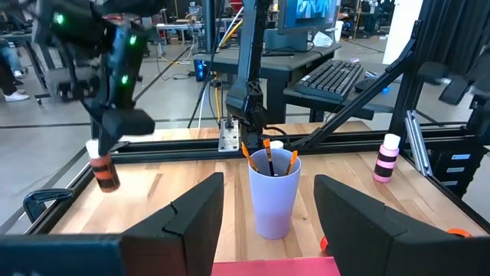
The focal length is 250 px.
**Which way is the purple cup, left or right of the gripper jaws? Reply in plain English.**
Right for the purple cup.

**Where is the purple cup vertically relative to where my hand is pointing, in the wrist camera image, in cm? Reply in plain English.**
12.7 centimetres down.

